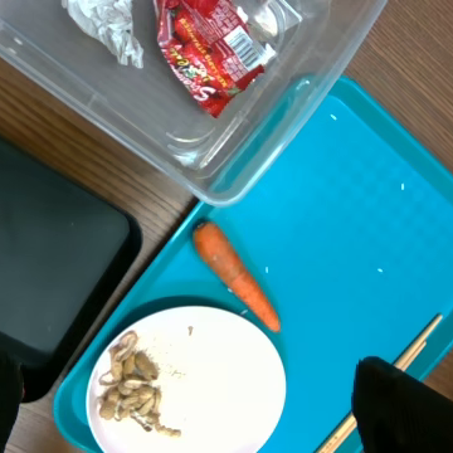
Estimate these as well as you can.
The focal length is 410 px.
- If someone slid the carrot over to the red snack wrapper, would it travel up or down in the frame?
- Up
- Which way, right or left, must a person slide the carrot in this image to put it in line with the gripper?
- Left
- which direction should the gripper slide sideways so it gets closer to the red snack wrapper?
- Right
